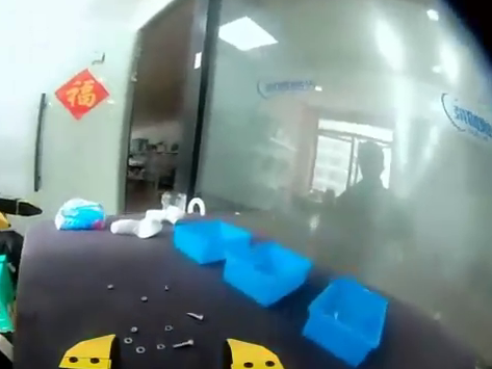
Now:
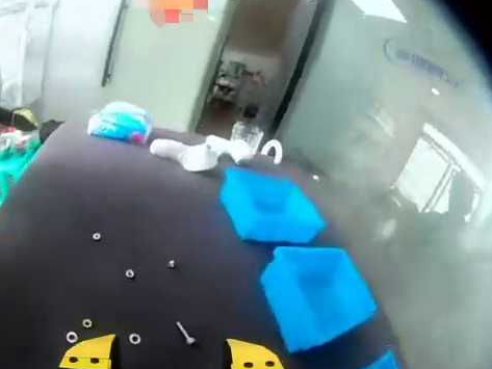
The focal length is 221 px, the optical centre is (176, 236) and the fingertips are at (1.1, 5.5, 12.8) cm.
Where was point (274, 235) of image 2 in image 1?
[221, 253]
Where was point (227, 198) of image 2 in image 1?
[180, 242]
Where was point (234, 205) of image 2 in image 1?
[188, 244]
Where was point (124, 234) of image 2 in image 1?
[124, 283]
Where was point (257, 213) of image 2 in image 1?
[205, 242]
